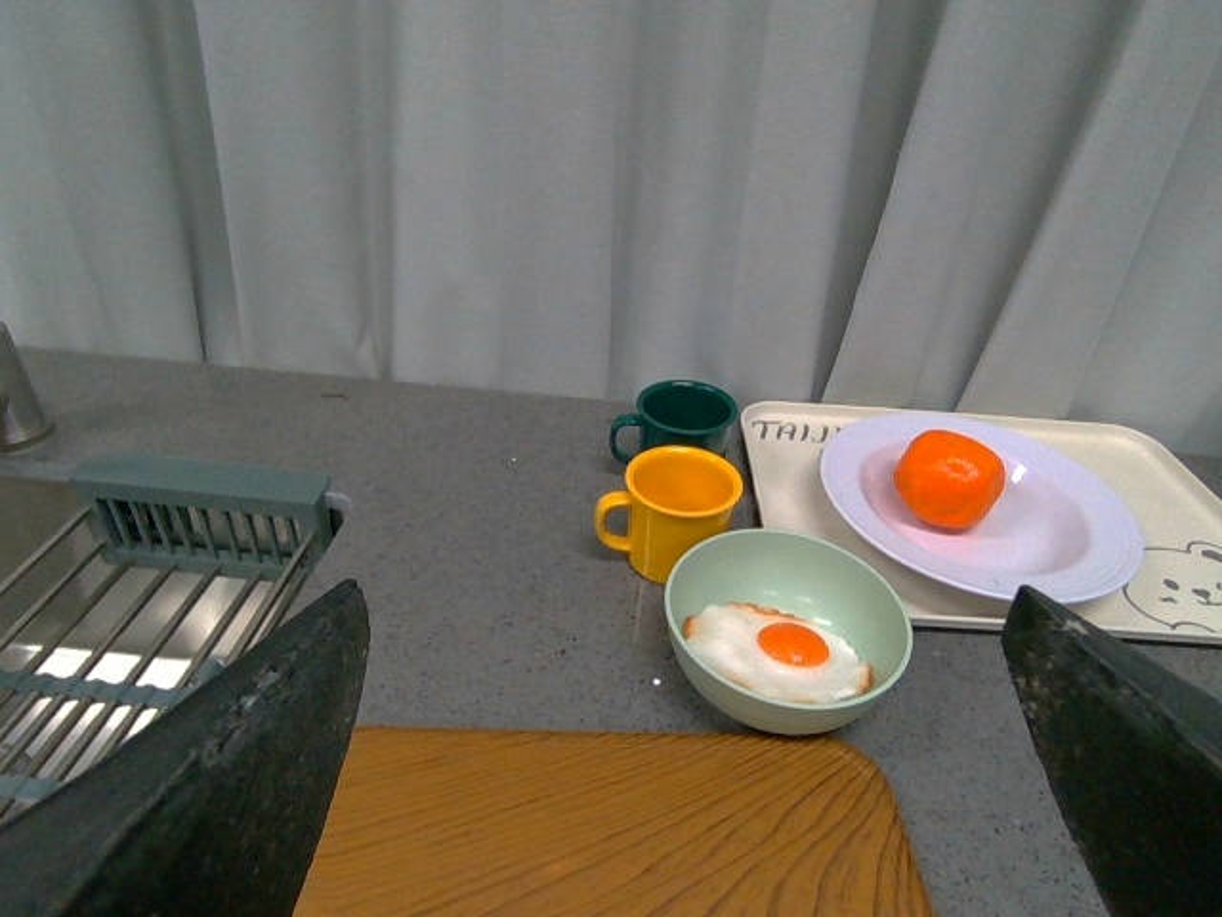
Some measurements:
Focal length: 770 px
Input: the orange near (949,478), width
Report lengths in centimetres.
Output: 7.3 cm
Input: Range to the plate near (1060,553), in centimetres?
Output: 55.8 cm
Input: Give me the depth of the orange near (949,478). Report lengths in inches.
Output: 21.3 in
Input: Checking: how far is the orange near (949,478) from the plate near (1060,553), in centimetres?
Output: 10.7 cm
